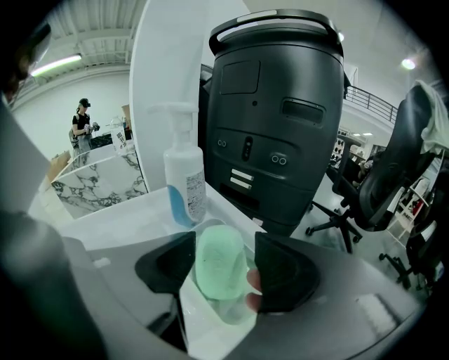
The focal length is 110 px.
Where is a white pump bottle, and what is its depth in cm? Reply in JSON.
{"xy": [184, 185], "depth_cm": 11.2}
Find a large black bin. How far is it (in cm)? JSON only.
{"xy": [277, 119], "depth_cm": 26.6}
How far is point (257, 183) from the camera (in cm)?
38.1
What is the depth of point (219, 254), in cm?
7.6
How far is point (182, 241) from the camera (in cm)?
6.8
